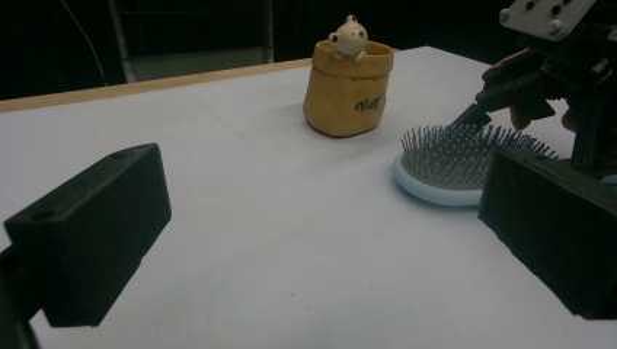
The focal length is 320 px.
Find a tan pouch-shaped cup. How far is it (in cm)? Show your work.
Pixel: (349, 87)
Edges: (338, 137), (353, 57)
Apparent size = sqrt((353 - 338)**2 + (137 - 57)**2) = 81 px
True size ~ 7.4 cm
Distance = focal length * true size / apparent size = 320 * 7.4 / 81 = 29.2 cm
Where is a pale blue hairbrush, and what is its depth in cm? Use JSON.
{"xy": [444, 165], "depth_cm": 23.2}
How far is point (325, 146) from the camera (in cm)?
29.6
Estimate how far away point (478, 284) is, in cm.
17.7
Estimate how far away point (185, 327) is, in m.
0.145
